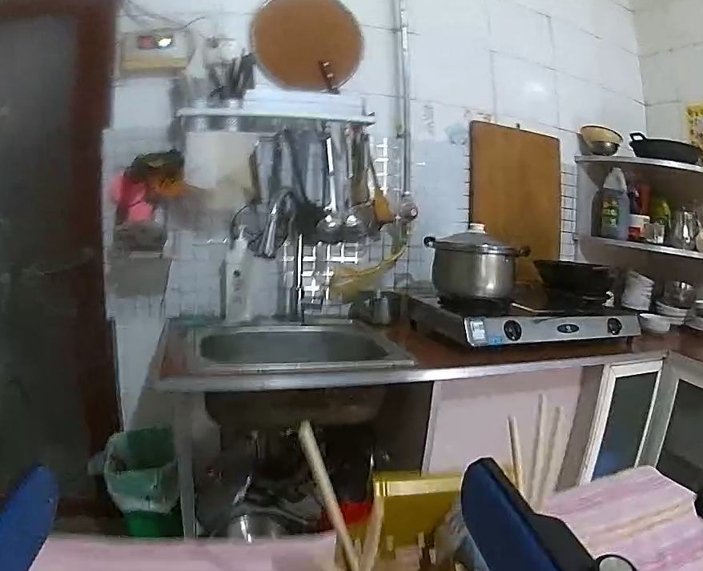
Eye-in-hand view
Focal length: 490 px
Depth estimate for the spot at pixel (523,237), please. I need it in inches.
Close to 69.6 inches.
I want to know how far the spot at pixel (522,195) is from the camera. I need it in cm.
Approximately 175.2 centimeters.
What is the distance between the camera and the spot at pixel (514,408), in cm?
Approximately 124.8 centimeters.
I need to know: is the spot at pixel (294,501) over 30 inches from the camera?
yes
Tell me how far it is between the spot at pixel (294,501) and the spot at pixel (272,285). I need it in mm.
I'd say 651 millimeters.
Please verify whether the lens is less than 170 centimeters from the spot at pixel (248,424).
yes
